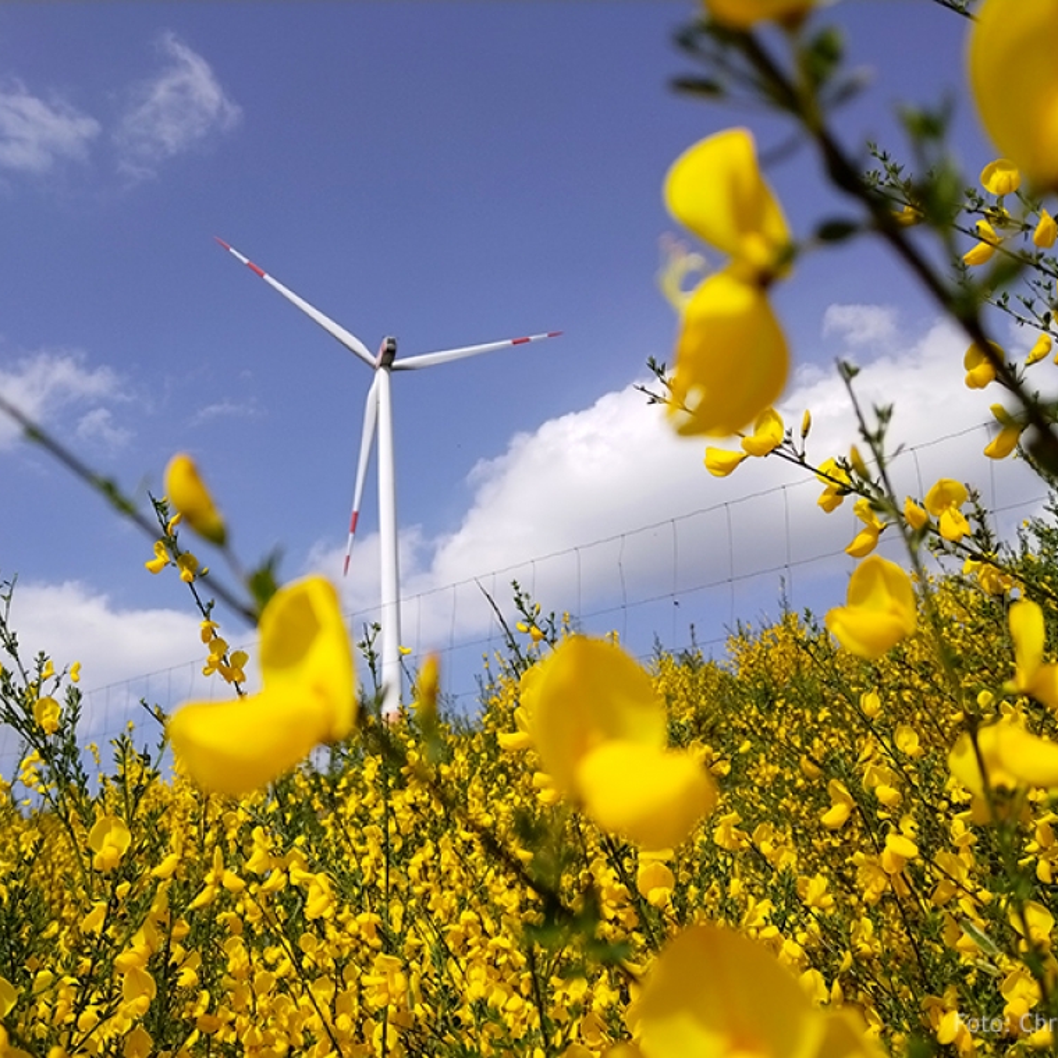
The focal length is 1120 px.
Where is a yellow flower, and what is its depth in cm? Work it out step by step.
Position in the image: (281, 700)
Opposite edges: (206, 791), (340, 610)
Span in pixels = √((340 - 206)² + (791 - 610)²) = 225 px
Physical span ≈ 2.4 cm
Distance from the camera = focal length × physical span / span in pixels = 1120 × 2.4 / 225 = 11.9 cm
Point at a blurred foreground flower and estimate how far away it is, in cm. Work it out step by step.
Position in the image: (731, 297)
Opposite edges: (727, 433), (731, 128)
Span in pixels = √((731 - 727)² + (433 - 128)²) = 305 px
Physical span ≈ 3.1 cm
Distance from the camera = focal length × physical span / span in pixels = 1120 × 3.1 / 305 = 11.4 cm
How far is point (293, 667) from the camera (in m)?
0.123
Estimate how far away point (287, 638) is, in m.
0.122
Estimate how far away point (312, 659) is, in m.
0.122
